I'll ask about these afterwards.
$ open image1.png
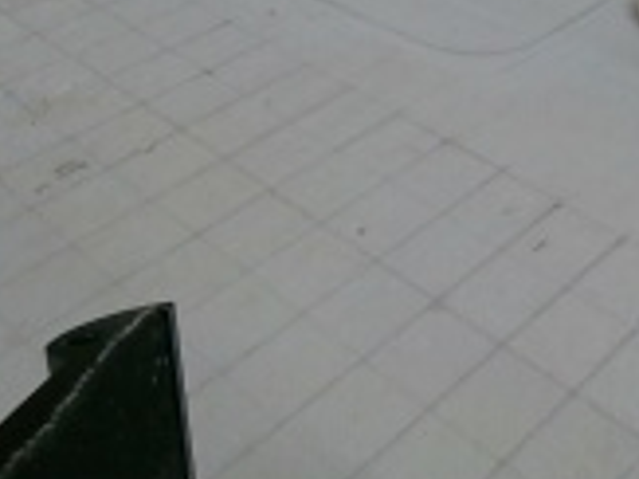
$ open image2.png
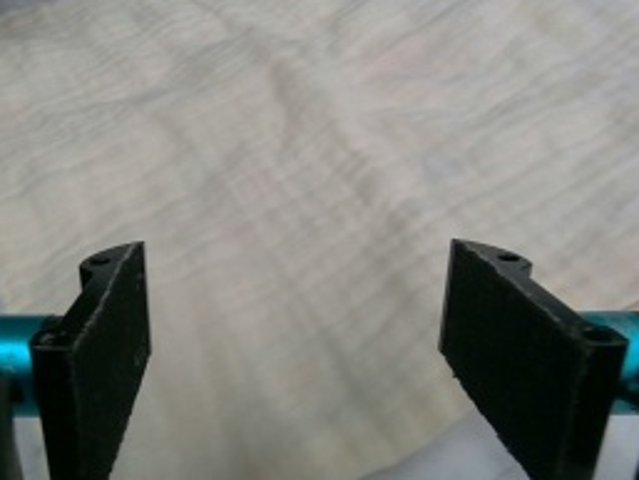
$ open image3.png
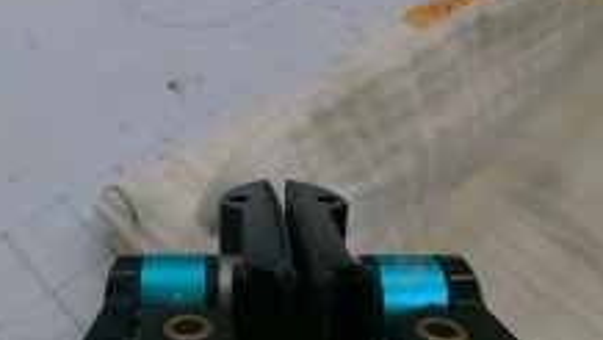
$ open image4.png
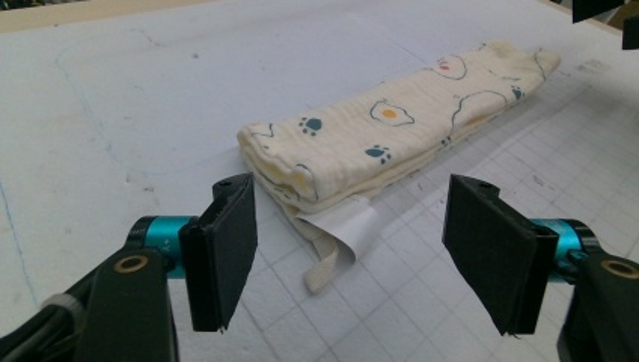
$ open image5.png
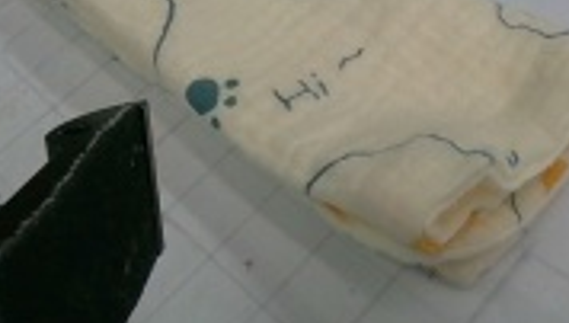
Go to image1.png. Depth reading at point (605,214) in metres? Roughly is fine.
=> 0.21 metres
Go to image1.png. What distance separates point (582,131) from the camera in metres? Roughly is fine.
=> 0.24 metres
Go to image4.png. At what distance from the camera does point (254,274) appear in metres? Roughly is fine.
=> 0.16 metres
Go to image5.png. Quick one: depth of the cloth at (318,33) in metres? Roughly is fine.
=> 0.18 metres
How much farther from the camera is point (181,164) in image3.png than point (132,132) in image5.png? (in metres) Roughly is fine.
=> 0.09 metres
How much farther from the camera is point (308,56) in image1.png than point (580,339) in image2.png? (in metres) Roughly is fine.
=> 0.20 metres
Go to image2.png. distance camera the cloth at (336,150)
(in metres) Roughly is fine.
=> 0.20 metres
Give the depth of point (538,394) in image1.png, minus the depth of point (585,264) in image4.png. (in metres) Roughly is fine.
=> 0.11 metres
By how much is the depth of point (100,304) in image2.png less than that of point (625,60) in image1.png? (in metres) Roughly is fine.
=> 0.19 metres
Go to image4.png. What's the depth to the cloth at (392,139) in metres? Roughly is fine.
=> 0.20 metres
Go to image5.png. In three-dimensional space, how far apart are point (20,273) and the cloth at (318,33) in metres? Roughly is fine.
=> 0.12 metres
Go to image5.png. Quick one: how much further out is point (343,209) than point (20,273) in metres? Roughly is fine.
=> 0.07 metres
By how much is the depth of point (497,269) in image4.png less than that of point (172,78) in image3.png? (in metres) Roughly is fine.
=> 0.14 metres
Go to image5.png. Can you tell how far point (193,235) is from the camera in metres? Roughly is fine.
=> 0.18 metres
